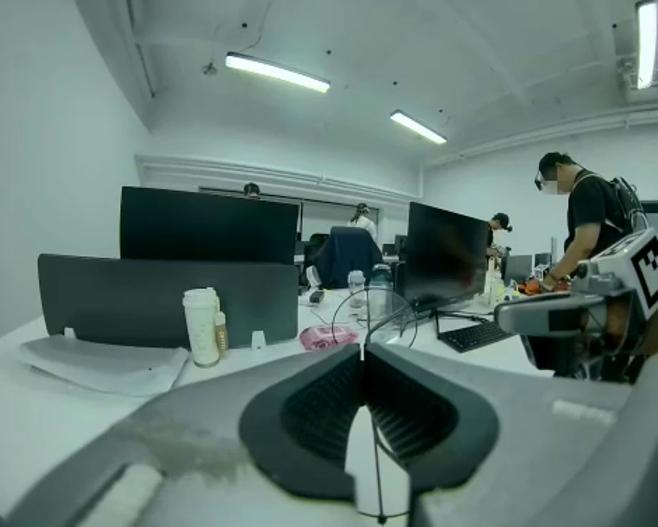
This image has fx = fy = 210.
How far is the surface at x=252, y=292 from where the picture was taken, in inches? Around 23.7 inches.
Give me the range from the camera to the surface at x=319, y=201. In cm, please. Around 377.5 centimetres.
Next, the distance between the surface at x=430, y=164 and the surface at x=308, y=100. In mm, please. Around 2726 millimetres.
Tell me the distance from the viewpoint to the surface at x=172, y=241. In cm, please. Around 61.3 centimetres.
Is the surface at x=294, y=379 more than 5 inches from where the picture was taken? No.
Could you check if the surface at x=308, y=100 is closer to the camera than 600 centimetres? Yes.
